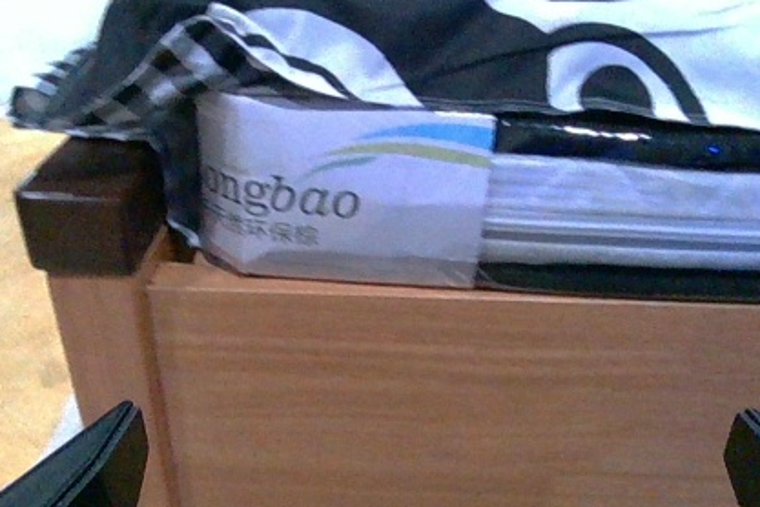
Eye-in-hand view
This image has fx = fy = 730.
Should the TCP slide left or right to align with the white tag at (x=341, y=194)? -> left
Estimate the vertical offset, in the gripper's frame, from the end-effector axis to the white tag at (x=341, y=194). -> down by 5.2cm
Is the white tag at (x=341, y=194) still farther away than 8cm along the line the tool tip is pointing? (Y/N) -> Y
